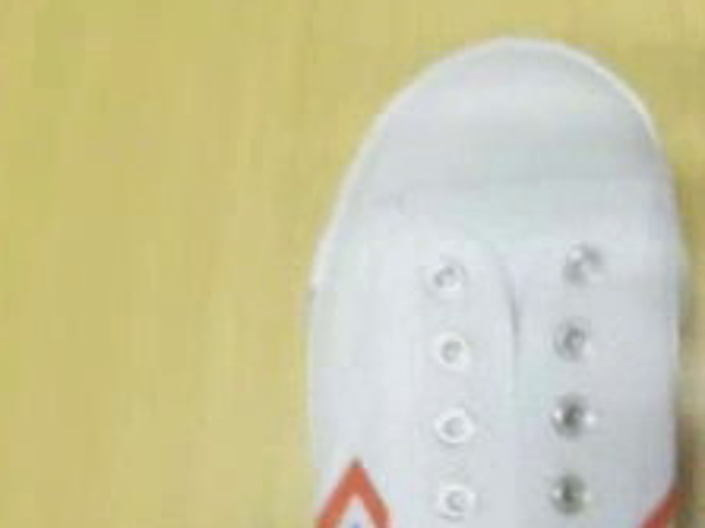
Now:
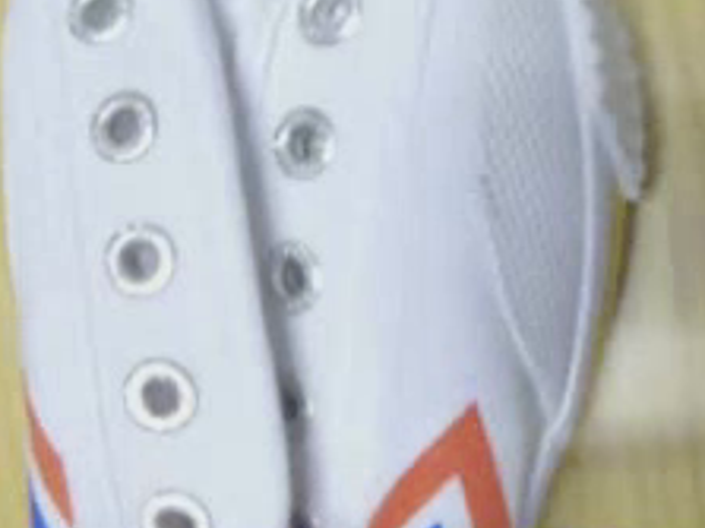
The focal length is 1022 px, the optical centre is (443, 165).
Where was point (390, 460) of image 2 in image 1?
out of view
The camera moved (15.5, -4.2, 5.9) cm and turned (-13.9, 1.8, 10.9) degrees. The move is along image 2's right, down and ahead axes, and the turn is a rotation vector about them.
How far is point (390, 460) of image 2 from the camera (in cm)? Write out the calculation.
Same point in image 1: out of view, so can't triangulate
Depth by eye ≈ 11.8 cm
